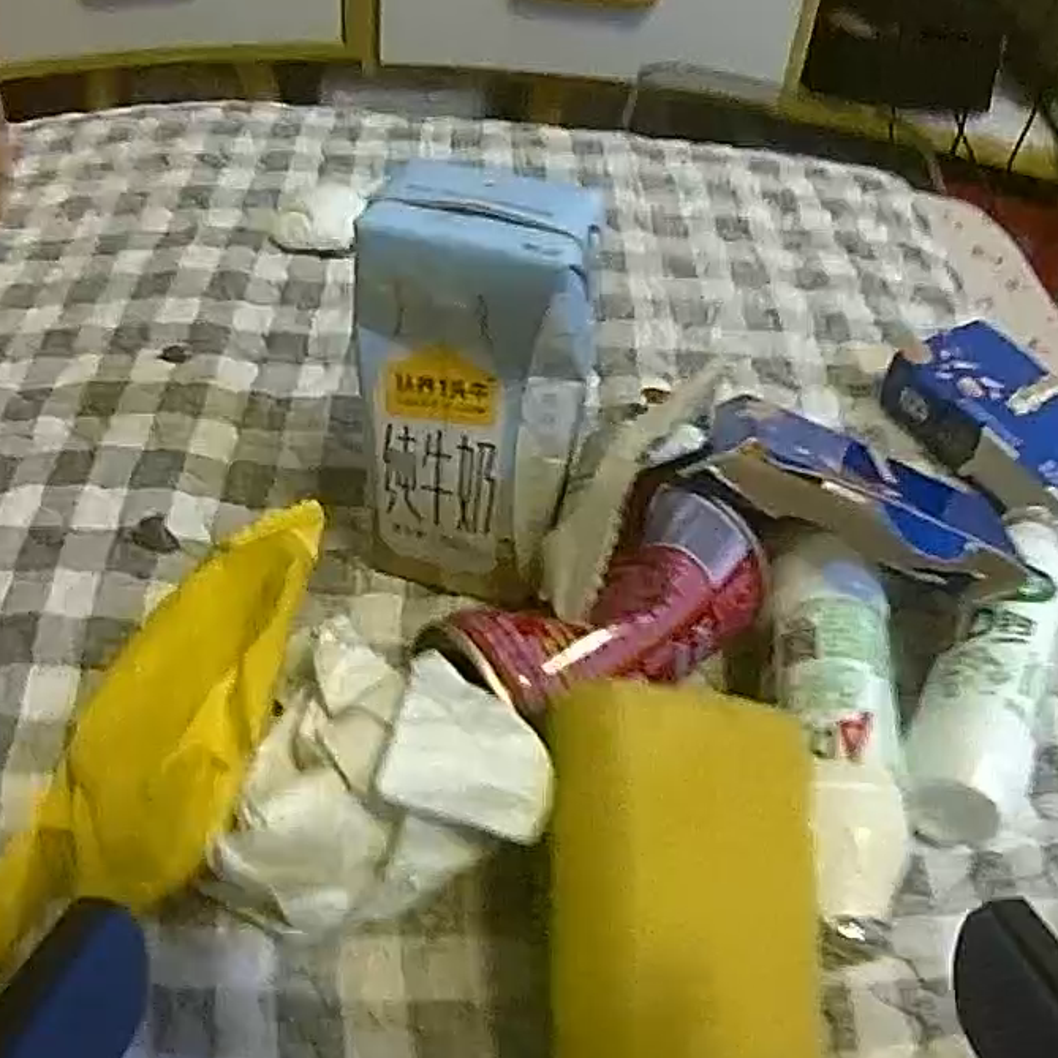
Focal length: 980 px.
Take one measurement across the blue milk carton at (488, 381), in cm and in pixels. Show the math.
Actual span ≈ 5.6 cm
Endpoints: (359, 377), (594, 386)
Span in the image = sqrt((594 - 359)^2 + (386 - 377)^2) = 235 px
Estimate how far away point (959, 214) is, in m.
0.466
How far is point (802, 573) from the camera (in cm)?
25.4
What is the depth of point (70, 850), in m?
0.199
